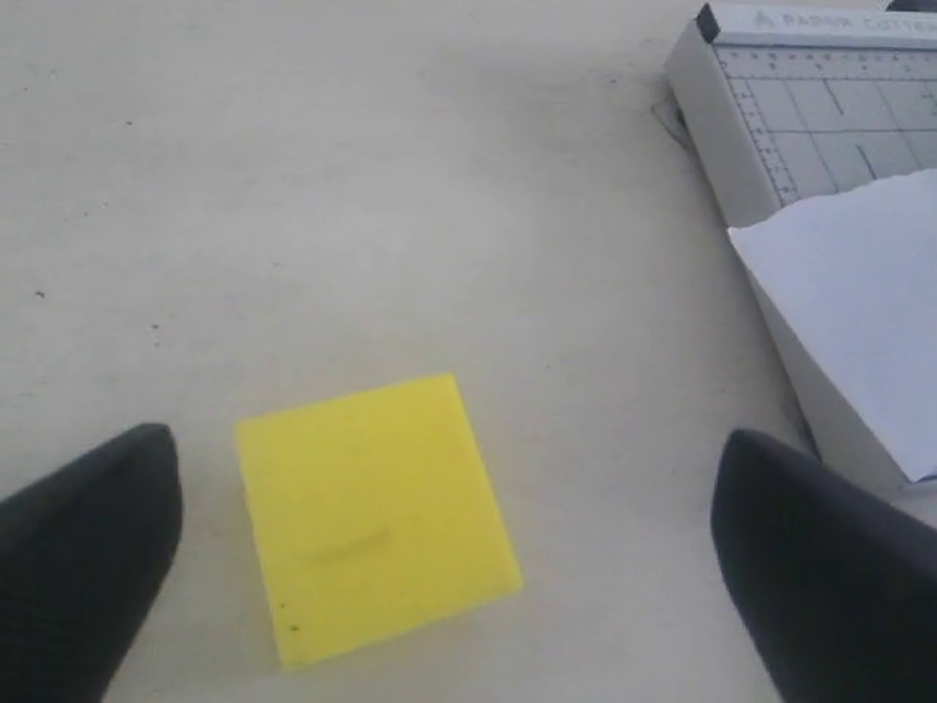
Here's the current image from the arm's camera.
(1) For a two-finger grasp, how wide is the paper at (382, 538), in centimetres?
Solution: Around 6.0 cm across.
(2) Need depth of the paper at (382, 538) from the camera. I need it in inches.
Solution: About 7.0 in.
